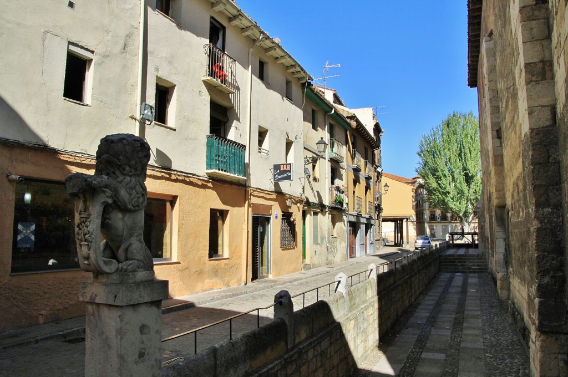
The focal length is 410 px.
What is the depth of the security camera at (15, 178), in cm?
700.4
